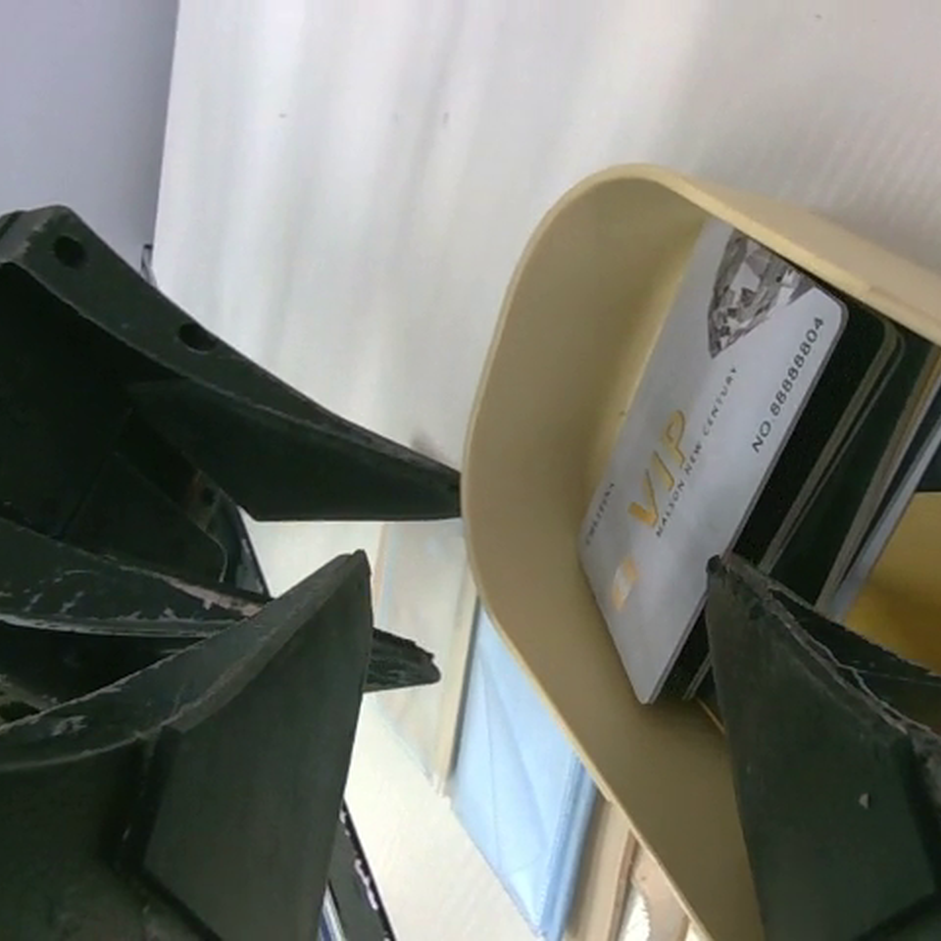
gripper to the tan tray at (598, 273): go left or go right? Right.
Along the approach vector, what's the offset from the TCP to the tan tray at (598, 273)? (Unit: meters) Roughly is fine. 0.06 m.
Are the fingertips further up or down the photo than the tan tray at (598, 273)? Down.
